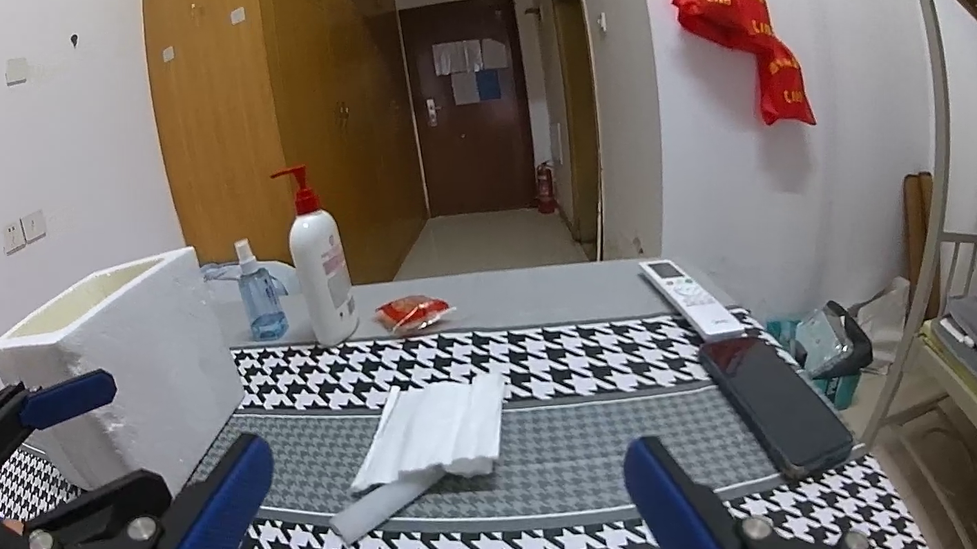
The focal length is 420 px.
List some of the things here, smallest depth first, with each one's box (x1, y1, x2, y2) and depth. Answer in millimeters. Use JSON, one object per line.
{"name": "black smartphone", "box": [699, 337, 854, 479], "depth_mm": 220}
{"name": "gray plastic stick", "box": [329, 466, 445, 545], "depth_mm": 248}
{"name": "white folded cloth", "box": [351, 374, 505, 492], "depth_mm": 291}
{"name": "white remote control", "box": [640, 260, 746, 342], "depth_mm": 364}
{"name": "white pump bottle", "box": [272, 165, 358, 346], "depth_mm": 419}
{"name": "red snack packet", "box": [376, 295, 454, 335], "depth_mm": 455}
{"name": "blue spray bottle", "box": [235, 239, 289, 341], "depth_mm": 498}
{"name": "red fire extinguisher", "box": [536, 162, 557, 214], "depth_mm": 3598}

